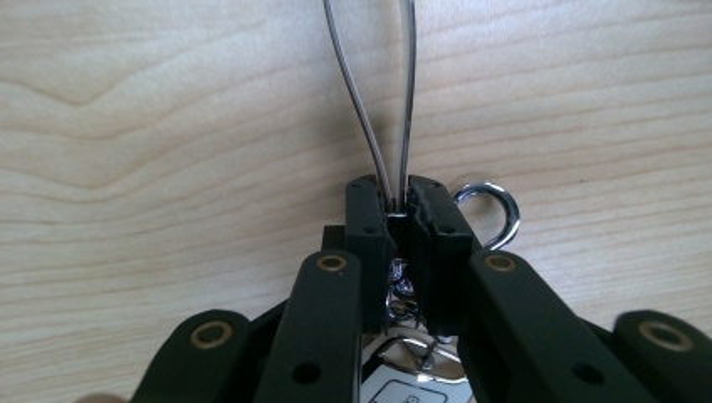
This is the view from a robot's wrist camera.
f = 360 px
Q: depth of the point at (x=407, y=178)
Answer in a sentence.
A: That's 10.5cm.
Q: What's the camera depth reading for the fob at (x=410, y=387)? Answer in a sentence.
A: I'd say 9.8cm.
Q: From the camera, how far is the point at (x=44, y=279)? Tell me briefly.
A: 11.7cm.
